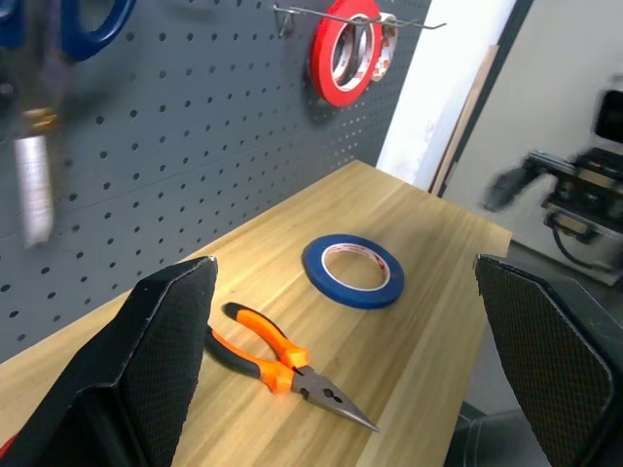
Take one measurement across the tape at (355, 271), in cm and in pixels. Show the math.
Physical span ≈ 11.6 cm
Endpoints: (303, 254), (402, 287)
Span in the image = sqrt((402 - 303)^2 + (287 - 254)^2) = 104 px
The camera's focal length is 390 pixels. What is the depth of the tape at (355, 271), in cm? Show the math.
Distance from the camera = focal length * physical span / span in the image = 390 * 11.6 / 104 = 43.5 cm
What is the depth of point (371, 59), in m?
0.46
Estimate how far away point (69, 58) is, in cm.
20.4
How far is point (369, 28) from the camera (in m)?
0.43
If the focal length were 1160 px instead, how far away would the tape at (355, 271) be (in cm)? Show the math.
Distance from the camera = focal length * physical span / span in the image = 1160 * 11.6 / 104 = 129.4 cm
